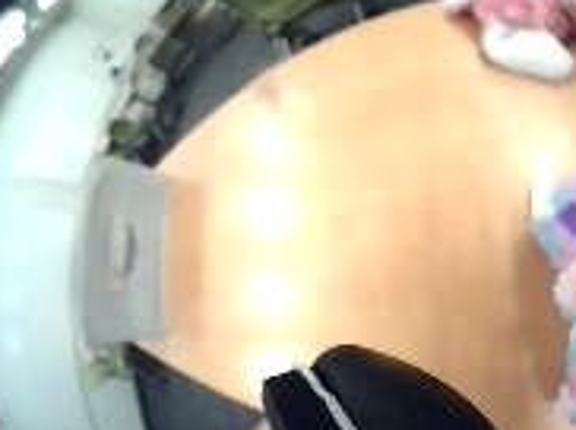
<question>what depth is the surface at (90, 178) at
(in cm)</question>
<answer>37.0</answer>
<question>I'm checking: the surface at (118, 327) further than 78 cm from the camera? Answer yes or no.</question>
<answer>no</answer>
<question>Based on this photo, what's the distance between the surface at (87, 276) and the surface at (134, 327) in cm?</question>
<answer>12.6</answer>
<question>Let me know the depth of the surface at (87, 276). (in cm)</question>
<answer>33.9</answer>
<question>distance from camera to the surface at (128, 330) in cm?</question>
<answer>37.0</answer>
